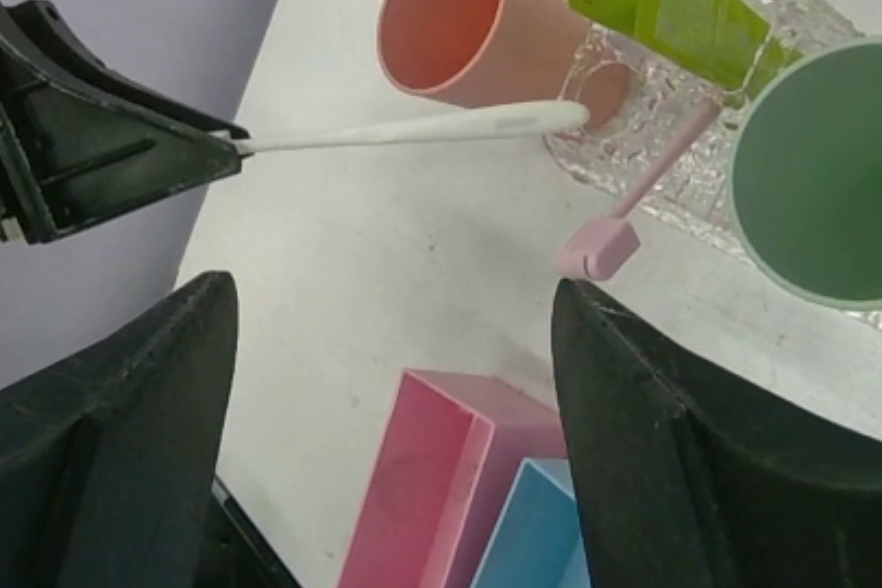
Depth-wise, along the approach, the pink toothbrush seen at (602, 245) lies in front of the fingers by 4 inches.
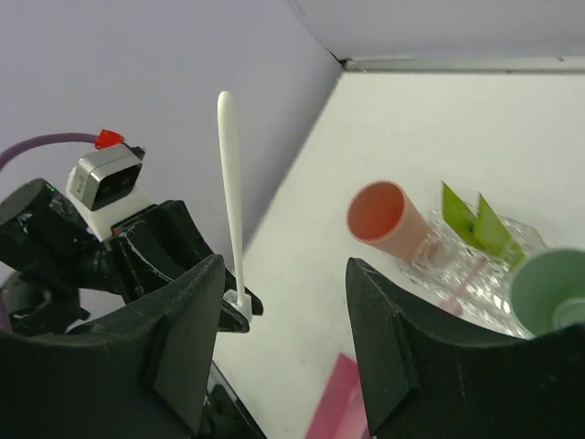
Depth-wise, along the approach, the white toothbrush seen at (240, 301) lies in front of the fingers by 2 inches.
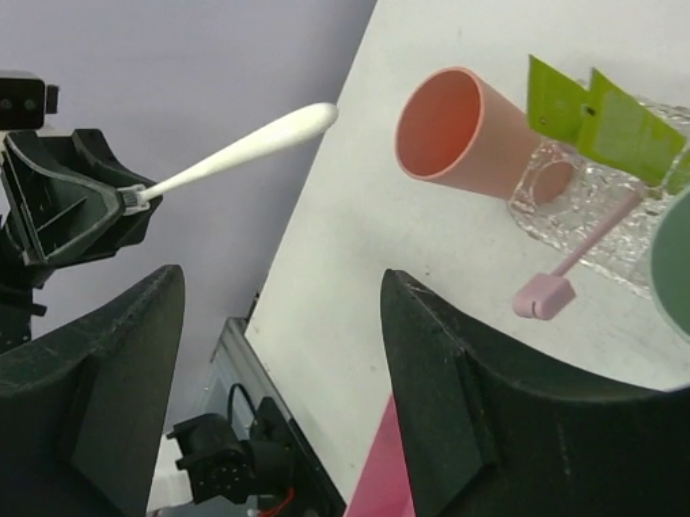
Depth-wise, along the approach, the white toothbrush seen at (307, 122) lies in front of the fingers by 4 inches.
